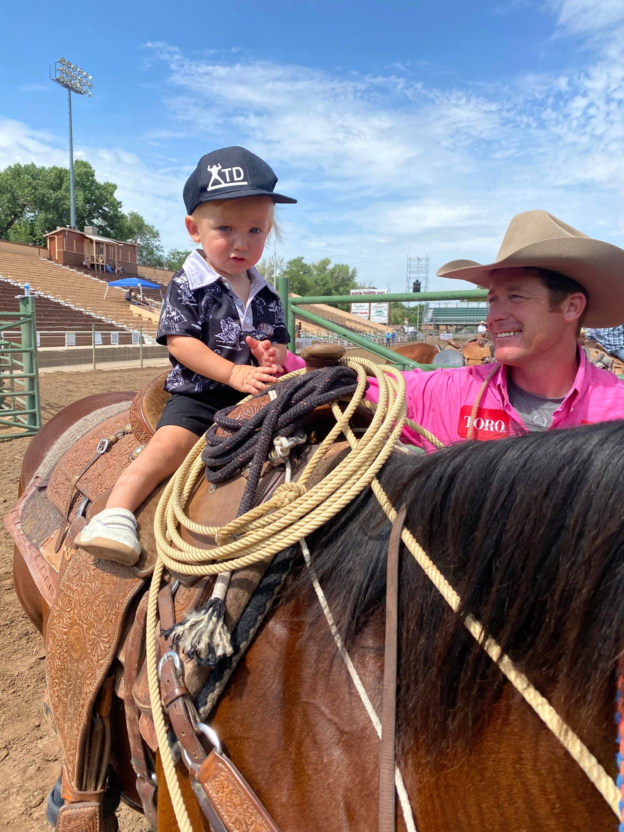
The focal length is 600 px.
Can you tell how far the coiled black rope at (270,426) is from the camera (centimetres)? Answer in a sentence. From the viewpoint of this photo, the coiled black rope at (270,426) is 80.3 cm away.
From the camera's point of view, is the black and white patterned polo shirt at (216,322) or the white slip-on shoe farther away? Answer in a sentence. Seen from the camera, of the white slip-on shoe and the black and white patterned polo shirt at (216,322) the further one is the black and white patterned polo shirt.
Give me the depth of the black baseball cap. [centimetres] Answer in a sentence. The estimated depth of the black baseball cap from the camera is 105.3 cm.
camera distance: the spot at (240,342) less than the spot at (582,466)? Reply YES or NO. NO
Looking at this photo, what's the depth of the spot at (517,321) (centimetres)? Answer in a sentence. The photo places the spot at (517,321) at a depth of 105.4 cm.
